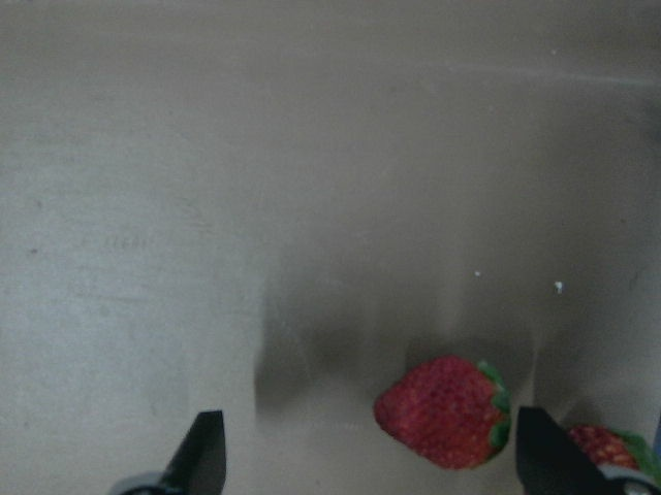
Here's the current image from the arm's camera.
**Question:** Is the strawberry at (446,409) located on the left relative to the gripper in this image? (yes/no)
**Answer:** No.

